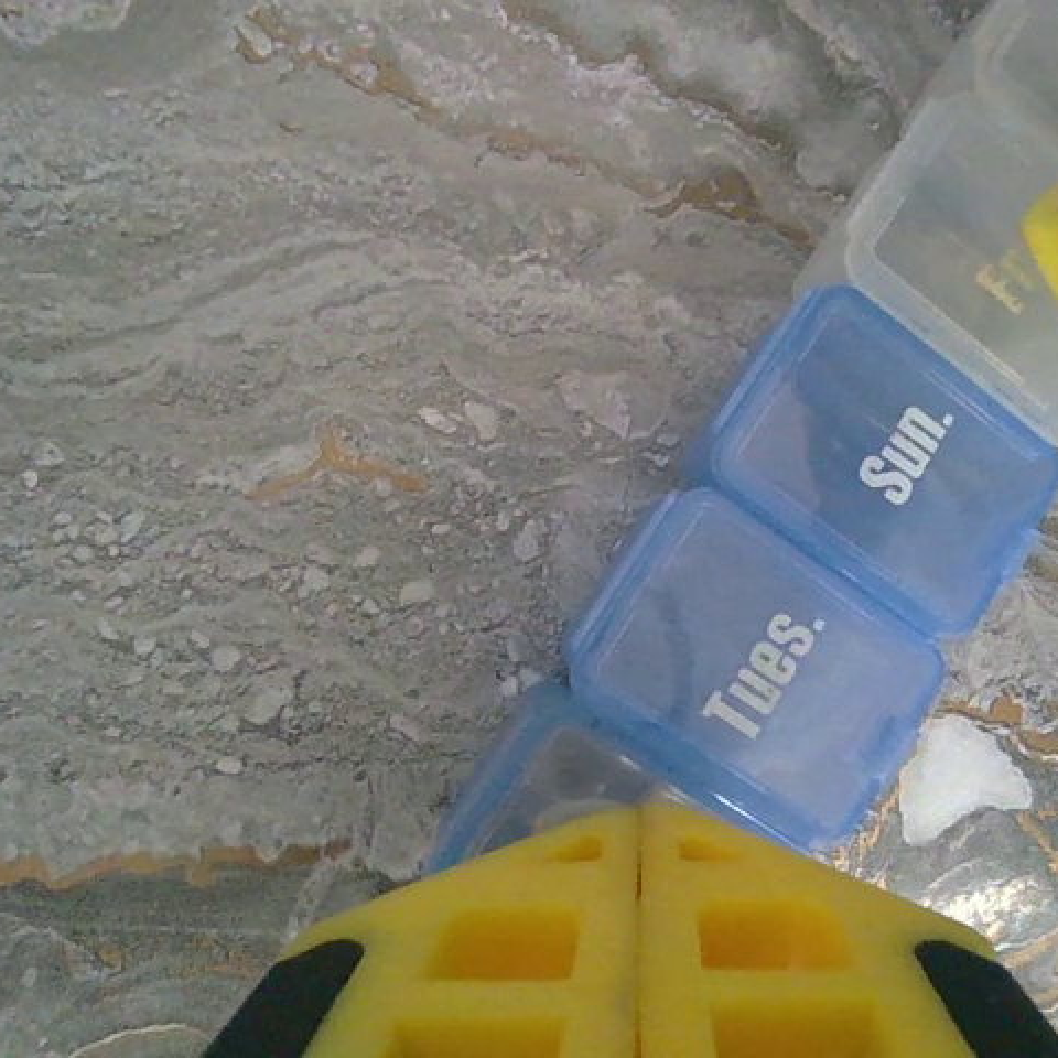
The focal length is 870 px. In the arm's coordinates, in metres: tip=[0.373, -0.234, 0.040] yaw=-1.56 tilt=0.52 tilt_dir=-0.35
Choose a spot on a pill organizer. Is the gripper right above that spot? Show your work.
Pill organizer: pixel (851, 439)
Where the gripper would land: (601, 796)
Error right in the picture: about 0.025 m
Error up in the picture: about 0.046 m
Picture right, in the arm's axes = (cos(yaw), sin(yaw)) = (cos(-1.56), sin(-1.56)) = (0.011, -1.000)
Picture up, in the arm's axes = (-sin(yaw), cos(yaw)) = (1.000, 0.011)
Move = error right * picture right + error up * picture up = 0.025 * (0.011, -1.000) + 0.046 * (1.000, 0.011) = (0.046, -0.024) m
Target = tip + move = (0.373, -0.234) + (0.046, -0.024) = (0.419, -0.258) m
Length of the move = sqrt(0.046^2 + (-0.024)^2) = 0.052 m
Lined up (within 0.02 m)? 0.052 >= 0.02, so no
